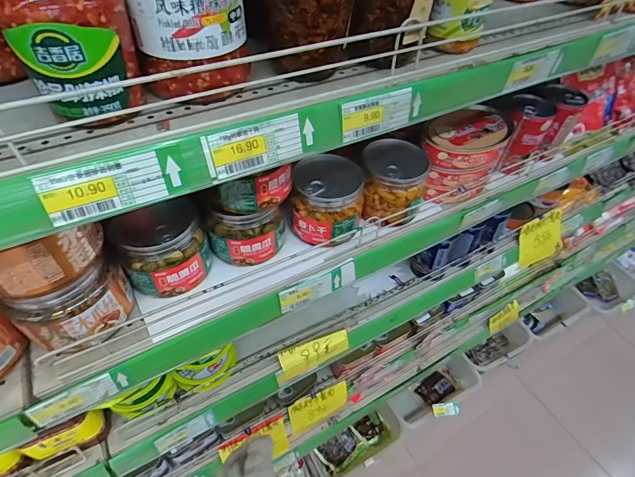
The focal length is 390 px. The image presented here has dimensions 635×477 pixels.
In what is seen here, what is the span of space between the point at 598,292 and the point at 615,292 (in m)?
0.077

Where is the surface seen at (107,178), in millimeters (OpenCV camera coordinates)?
(-147, -42, 271)

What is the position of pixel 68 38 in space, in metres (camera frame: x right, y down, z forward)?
(-0.156, -0.125, 0.243)

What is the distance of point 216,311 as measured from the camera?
0.475m

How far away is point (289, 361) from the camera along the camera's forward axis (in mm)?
657

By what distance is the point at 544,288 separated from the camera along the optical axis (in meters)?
1.440

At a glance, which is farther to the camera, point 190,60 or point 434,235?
point 434,235

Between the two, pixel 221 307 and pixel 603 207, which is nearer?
pixel 221 307

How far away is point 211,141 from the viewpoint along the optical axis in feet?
0.978

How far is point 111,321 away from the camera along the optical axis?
1.352 feet

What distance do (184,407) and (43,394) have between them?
23.2cm

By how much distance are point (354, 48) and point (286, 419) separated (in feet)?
2.416

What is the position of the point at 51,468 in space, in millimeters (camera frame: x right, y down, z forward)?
(-368, 317, 536)

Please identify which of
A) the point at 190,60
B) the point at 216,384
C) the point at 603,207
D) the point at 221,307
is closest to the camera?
the point at 190,60

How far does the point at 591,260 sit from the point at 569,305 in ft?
0.678

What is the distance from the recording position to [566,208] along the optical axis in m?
0.923

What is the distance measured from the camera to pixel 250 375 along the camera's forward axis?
0.640 meters

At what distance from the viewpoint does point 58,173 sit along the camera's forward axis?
257 millimetres

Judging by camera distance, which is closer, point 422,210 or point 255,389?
point 422,210

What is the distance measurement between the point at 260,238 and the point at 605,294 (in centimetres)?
181.9

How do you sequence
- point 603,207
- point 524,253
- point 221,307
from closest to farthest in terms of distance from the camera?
point 221,307, point 524,253, point 603,207

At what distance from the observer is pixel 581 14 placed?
48.5cm

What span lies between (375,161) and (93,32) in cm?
37.1
